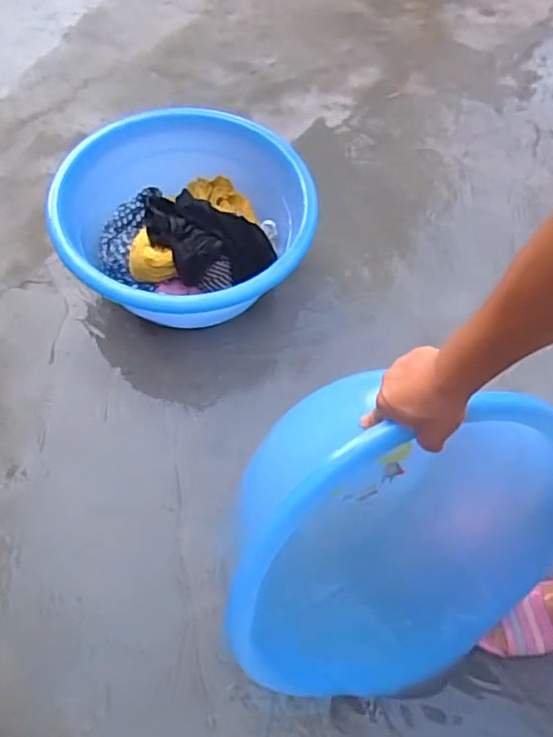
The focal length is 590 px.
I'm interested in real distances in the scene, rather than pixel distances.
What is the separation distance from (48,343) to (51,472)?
0.25 meters

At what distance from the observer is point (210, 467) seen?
0.96 m

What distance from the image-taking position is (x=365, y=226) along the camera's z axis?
4.078 ft

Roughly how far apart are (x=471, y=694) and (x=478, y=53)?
1377 millimetres

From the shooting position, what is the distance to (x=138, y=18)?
146.5 centimetres

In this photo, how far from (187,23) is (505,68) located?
0.80 m

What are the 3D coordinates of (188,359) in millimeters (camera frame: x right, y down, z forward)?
(-160, -21, 1056)

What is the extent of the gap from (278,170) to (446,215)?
39.4 cm

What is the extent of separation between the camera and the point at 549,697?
84.5 centimetres

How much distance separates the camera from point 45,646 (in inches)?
33.21

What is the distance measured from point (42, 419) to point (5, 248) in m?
0.39

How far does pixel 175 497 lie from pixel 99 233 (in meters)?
0.50

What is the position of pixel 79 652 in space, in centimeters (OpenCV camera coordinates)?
(-27.7, 39.4, 84.3)

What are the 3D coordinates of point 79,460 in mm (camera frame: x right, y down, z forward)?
(-318, 143, 950)

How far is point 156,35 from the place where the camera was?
142.8 cm

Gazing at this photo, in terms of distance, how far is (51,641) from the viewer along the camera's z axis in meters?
0.85

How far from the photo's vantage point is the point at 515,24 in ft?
4.80

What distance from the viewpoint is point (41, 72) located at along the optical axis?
1324 millimetres
